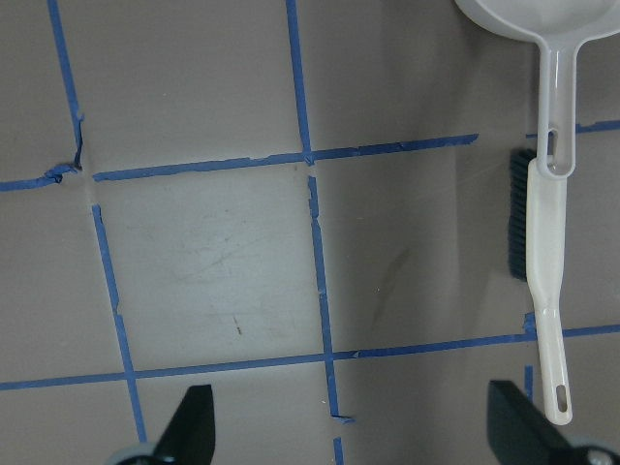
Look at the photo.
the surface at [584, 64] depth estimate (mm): 471
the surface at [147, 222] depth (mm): 499
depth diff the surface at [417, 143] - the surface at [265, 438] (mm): -76
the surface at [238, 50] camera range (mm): 461
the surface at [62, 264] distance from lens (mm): 508
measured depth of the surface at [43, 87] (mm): 466
